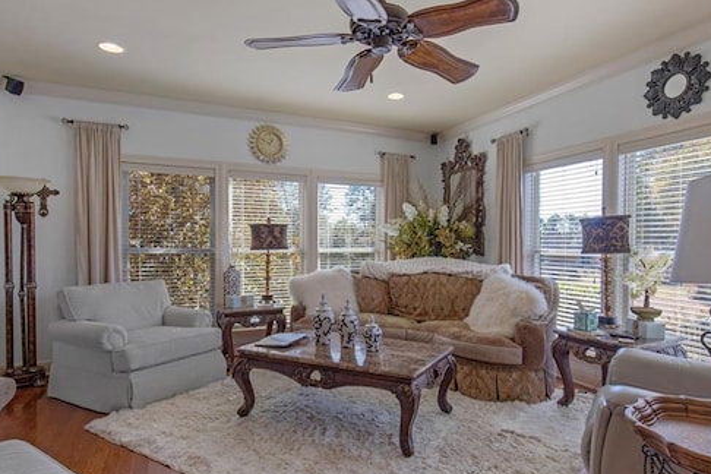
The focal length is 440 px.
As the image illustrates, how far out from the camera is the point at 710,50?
298 cm

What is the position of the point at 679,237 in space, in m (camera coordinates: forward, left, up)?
(1.35, -1.02, 0.00)

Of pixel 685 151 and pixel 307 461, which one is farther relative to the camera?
pixel 685 151

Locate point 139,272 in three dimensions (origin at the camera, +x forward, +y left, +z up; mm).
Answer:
(4698, 2224, -378)

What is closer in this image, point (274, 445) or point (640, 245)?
point (274, 445)

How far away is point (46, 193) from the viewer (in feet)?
12.8

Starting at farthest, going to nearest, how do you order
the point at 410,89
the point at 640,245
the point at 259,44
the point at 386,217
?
the point at 386,217 > the point at 410,89 > the point at 640,245 > the point at 259,44

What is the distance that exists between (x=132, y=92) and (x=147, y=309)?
2129mm

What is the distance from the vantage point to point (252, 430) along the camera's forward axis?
2.85 meters

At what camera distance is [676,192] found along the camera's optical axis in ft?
10.6

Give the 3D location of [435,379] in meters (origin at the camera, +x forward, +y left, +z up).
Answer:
(2.79, -0.51, -0.91)

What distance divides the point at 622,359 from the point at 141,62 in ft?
13.2

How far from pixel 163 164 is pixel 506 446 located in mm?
4127

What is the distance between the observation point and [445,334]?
368 centimetres

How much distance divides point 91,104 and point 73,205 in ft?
3.27

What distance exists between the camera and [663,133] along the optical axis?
3.27m

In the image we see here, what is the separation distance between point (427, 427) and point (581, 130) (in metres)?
2.90

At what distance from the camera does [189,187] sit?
16.0 ft

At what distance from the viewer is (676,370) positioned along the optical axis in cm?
211

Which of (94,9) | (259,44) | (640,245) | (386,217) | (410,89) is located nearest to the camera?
(259,44)

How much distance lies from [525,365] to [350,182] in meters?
3.16

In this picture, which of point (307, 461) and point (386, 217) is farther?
point (386, 217)

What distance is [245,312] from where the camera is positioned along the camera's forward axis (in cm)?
433
